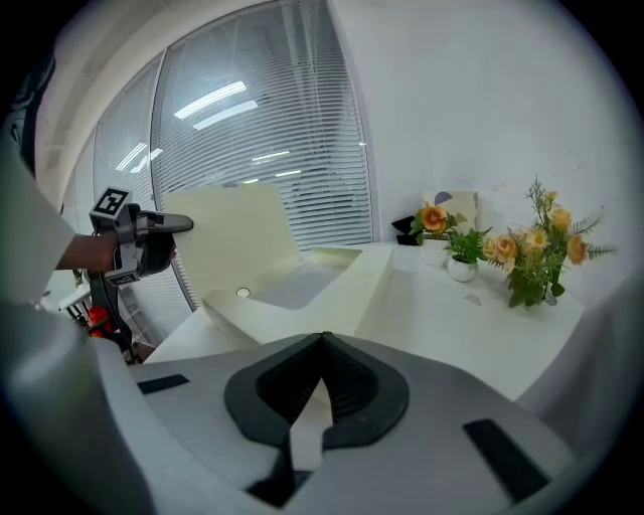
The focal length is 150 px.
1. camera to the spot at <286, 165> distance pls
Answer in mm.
About 547 millimeters.
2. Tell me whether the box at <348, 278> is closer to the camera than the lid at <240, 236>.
Yes.
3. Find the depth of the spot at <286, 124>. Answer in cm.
About 49.4 centimeters.
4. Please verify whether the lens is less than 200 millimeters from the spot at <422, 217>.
No.
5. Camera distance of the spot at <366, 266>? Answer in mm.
About 243 millimeters.
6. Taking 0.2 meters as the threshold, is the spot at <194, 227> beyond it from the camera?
Yes.
